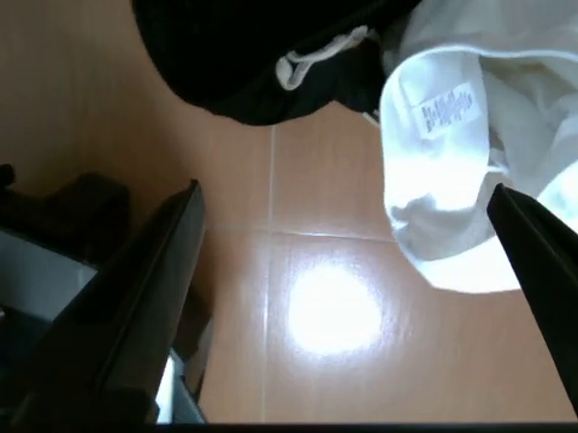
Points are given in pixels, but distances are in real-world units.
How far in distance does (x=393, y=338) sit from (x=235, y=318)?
299 millimetres

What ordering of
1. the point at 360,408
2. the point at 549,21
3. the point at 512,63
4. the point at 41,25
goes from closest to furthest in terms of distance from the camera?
1. the point at 549,21
2. the point at 512,63
3. the point at 41,25
4. the point at 360,408

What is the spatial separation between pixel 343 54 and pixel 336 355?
60.8cm

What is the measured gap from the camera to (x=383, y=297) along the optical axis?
2.309 feet

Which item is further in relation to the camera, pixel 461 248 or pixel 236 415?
pixel 236 415

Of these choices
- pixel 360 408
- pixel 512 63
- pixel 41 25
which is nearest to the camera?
pixel 512 63

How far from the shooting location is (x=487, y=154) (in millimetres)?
277

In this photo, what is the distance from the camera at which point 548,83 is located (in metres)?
0.25

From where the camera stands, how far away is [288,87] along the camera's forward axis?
0.935 feet

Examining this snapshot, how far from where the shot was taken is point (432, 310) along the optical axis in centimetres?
70.1

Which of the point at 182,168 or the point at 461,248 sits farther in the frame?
the point at 182,168

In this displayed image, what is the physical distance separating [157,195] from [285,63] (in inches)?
19.48

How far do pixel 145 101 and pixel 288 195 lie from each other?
27.6 cm

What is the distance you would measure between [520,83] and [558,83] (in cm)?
2.4

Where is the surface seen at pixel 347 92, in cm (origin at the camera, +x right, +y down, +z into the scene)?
(4.4, -9.4, 29.4)

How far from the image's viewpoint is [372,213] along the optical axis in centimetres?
66.2

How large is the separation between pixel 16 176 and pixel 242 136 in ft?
1.35

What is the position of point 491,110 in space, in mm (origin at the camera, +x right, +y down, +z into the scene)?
(148, -78, 276)

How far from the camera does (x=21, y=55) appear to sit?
0.66 meters

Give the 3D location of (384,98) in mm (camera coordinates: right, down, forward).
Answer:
(68, -84, 275)

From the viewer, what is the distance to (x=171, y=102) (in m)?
0.65

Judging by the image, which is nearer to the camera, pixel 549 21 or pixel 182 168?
pixel 549 21

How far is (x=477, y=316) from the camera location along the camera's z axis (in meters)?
0.69
